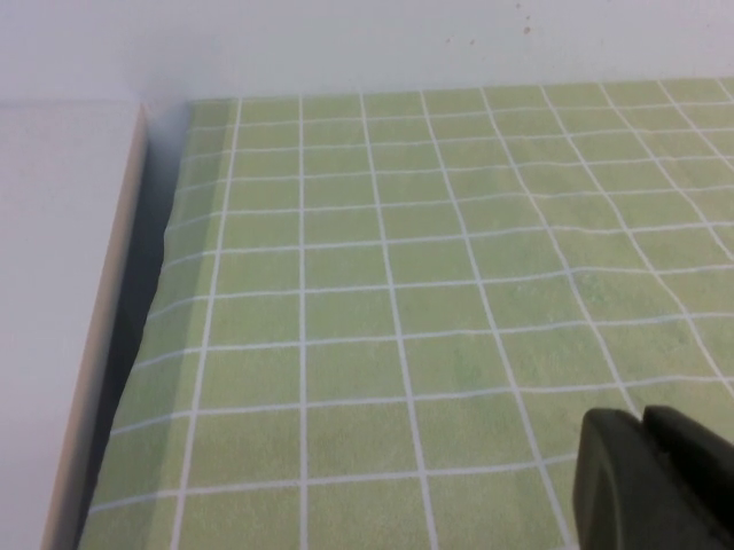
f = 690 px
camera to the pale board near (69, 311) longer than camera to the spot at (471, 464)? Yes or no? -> yes
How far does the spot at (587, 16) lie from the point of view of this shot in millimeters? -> Around 553mm.
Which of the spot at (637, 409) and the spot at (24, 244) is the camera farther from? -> I think the spot at (24, 244).
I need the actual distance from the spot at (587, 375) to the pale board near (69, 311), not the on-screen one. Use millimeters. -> I'd say 275mm.
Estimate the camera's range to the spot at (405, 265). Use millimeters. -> Roughly 404mm.
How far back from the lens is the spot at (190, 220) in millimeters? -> It's about 444mm away.
